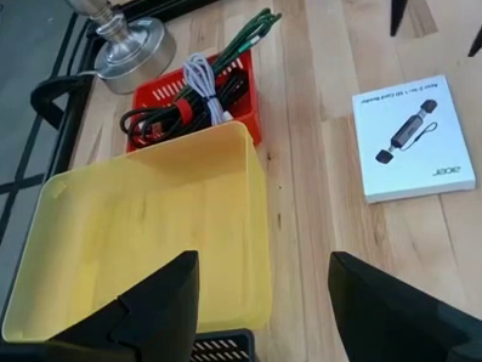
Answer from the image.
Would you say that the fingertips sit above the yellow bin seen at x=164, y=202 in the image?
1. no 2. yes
1.
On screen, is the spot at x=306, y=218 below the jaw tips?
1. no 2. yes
1.
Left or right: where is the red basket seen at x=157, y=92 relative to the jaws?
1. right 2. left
2.
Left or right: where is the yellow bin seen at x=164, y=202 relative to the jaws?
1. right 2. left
2.
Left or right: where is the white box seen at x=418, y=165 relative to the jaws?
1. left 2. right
2.
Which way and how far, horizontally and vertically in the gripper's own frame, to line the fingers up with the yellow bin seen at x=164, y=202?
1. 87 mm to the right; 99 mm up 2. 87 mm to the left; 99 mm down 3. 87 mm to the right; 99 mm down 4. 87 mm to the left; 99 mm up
2.
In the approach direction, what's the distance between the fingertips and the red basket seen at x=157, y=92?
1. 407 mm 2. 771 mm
1.
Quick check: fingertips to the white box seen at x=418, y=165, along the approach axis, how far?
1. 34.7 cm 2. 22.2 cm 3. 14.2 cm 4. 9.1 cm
2.
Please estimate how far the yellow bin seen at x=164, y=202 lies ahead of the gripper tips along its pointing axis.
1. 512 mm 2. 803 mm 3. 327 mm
3.
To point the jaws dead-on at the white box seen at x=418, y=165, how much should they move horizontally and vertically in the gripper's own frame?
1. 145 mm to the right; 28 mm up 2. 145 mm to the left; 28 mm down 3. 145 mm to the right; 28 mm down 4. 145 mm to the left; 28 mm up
3.
